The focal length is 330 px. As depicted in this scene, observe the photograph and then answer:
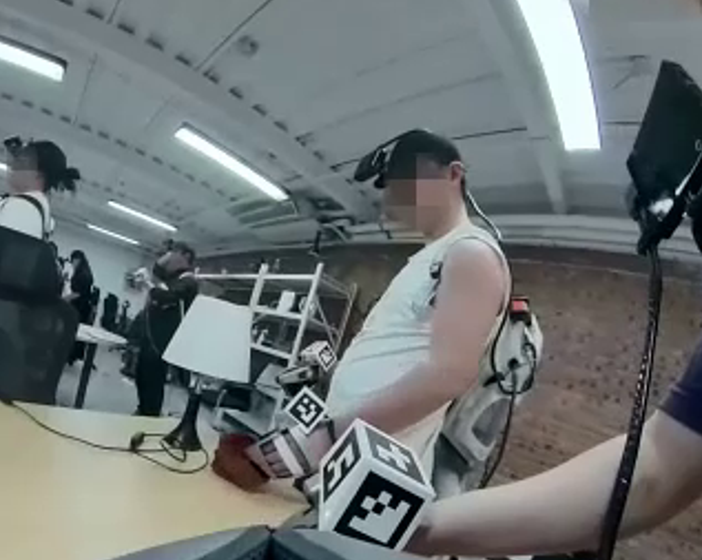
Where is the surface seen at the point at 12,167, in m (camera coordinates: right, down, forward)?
(-1.279, -0.556, 0.934)

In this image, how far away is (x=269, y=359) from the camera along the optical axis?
349.6cm

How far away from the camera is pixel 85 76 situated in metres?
2.34

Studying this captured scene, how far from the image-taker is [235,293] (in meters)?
4.54

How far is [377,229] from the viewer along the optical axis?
3649mm

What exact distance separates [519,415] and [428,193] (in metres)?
2.41

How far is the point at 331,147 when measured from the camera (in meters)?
3.15

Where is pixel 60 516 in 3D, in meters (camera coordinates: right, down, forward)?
(-0.352, 0.281, 0.242)

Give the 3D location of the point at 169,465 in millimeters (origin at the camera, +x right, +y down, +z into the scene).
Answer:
(-352, 361, 524)

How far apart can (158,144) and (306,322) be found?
267.2cm

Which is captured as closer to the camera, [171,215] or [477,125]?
[477,125]

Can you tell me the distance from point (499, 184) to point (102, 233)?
5.30 m

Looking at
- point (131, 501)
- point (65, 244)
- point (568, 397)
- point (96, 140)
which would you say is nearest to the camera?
point (131, 501)

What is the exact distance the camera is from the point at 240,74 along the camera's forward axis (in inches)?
93.68

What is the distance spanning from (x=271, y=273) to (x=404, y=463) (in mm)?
4315

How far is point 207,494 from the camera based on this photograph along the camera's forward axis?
469mm

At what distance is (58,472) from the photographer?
0.33m

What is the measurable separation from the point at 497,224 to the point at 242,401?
2806 mm

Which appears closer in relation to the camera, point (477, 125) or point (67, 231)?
point (477, 125)

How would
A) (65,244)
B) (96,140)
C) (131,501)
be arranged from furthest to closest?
1. (65,244)
2. (96,140)
3. (131,501)

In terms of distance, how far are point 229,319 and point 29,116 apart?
4.20m

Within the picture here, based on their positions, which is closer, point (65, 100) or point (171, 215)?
point (65, 100)

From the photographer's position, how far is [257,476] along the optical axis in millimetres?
577
